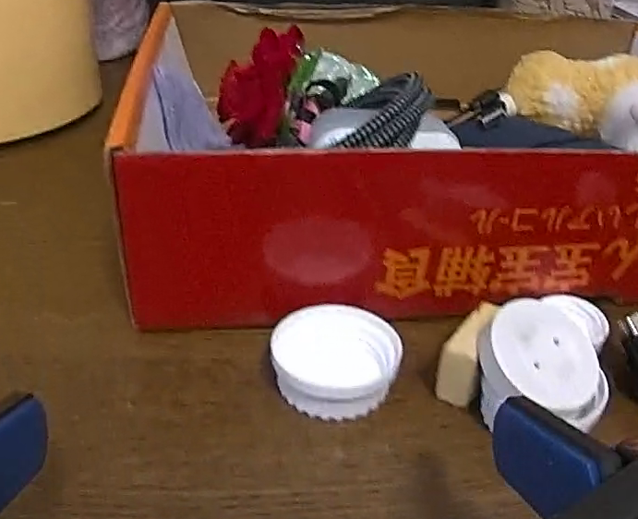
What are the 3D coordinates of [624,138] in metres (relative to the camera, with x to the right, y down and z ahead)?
(0.157, -0.060, 0.323)

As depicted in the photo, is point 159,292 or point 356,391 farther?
point 159,292

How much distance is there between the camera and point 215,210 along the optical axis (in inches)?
8.49

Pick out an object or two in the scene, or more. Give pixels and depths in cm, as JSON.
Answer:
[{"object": "red box", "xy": [455, 238], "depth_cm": 23.2}]

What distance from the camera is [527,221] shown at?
9.14 inches

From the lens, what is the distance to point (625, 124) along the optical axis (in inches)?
12.75

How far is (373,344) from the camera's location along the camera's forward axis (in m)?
0.218

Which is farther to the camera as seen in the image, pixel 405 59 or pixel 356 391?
pixel 405 59

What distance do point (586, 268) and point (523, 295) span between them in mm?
27

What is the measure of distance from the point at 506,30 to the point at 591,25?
65mm

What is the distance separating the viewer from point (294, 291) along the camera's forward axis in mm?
237

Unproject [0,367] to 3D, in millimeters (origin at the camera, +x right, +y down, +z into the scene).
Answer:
(-112, 39, 223)

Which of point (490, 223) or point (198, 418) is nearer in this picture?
point (198, 418)

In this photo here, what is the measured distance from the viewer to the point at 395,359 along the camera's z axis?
0.213 m

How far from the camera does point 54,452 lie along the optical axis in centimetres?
19.2

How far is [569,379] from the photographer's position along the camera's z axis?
199mm

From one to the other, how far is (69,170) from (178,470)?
0.219 metres

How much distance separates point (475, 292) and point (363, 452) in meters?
0.080
